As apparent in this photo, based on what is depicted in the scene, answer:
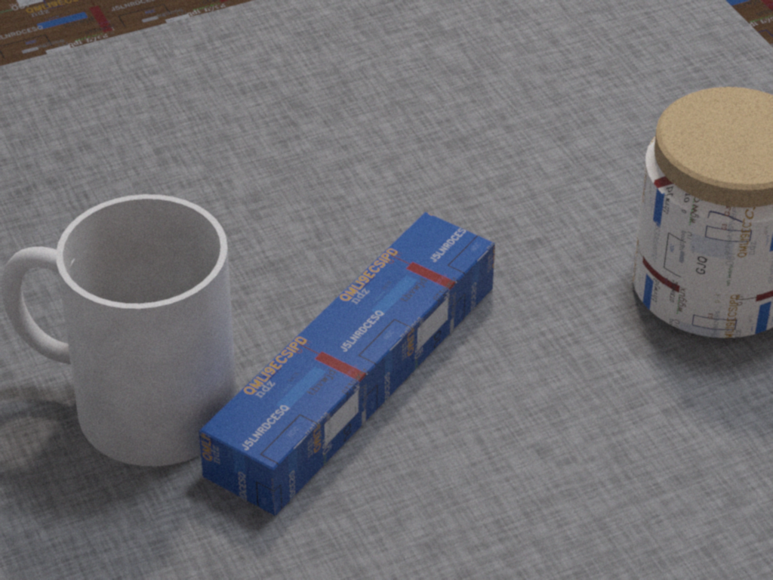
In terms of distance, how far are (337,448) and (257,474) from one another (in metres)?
0.06

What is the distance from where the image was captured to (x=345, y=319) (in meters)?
1.02

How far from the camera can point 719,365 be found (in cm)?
105.1

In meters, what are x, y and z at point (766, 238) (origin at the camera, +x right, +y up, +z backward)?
(0.187, 0.025, -1.013)

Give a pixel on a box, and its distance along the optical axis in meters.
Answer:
(346, 363), 1.003 meters

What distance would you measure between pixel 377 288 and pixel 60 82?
28.7cm

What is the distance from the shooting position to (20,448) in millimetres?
1006

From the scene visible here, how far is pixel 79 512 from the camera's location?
0.98 metres

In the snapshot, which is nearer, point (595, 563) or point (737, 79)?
point (595, 563)

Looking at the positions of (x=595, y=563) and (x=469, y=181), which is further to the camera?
(x=469, y=181)

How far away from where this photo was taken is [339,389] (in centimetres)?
99.0

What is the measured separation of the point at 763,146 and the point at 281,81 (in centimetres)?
32.8

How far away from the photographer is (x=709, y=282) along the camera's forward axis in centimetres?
103.3

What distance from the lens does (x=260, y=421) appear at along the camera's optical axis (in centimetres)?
97.5

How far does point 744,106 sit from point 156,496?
0.35 m

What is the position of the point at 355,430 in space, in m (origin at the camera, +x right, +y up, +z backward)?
(-0.015, -0.069, -1.013)

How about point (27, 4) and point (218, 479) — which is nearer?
point (218, 479)

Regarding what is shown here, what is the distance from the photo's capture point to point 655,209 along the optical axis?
1.03 metres
